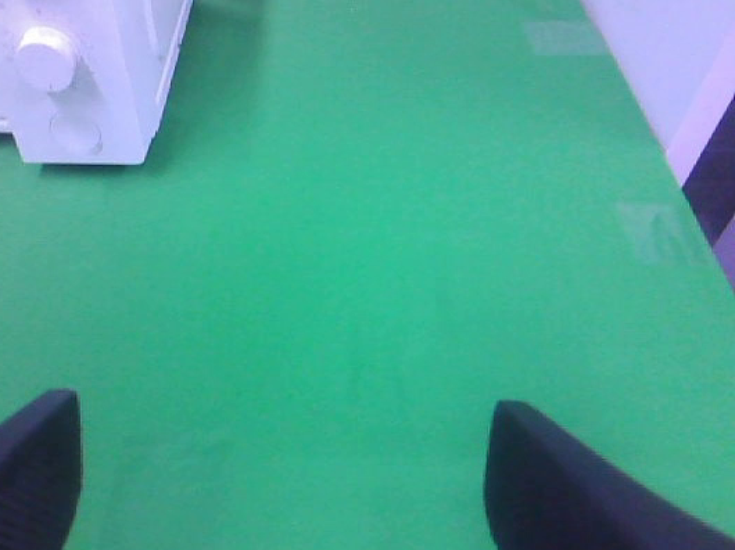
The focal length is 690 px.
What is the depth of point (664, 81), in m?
0.559
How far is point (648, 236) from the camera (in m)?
0.487
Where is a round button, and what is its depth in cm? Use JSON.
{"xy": [46, 58], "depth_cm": 43.2}
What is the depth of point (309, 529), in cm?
35.9
